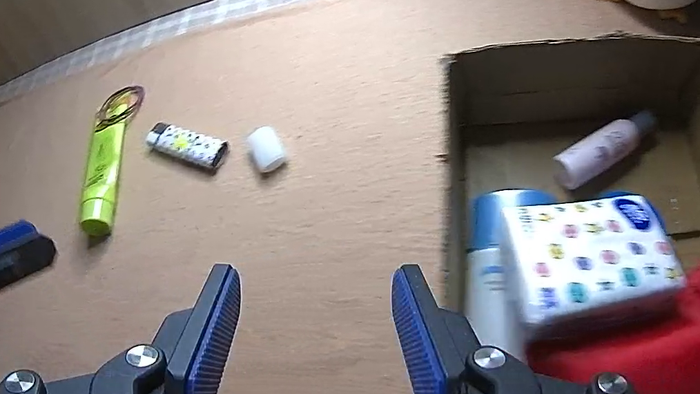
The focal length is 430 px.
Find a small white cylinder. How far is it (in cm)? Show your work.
Location: (267, 151)
Edges: (255, 130), (276, 170)
Span in pixels = √((276 - 255)² + (170 - 130)²) = 45 px
Physical span ≈ 3.3 cm
Distance = focal length × physical span / span in pixels = 430 × 3.3 / 45 = 31.5 cm
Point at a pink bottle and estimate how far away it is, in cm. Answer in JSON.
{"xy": [605, 147], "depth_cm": 19.2}
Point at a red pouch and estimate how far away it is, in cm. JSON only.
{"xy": [650, 370], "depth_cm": 10.4}
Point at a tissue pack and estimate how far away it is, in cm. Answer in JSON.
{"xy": [592, 267], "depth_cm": 13.4}
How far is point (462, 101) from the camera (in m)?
0.233
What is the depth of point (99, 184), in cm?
32.4
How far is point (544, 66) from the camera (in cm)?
20.3
